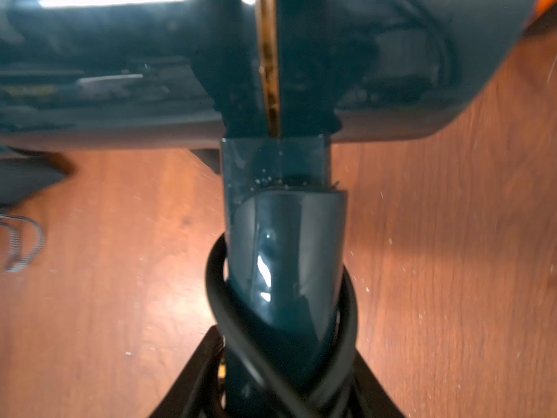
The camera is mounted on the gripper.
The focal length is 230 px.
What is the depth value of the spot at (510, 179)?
19.4 cm
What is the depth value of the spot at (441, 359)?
19.7 cm
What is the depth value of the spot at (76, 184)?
22.3 cm
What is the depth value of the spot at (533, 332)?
19.2 cm
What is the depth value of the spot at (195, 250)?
21.5 cm
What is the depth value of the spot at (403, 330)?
19.9 cm
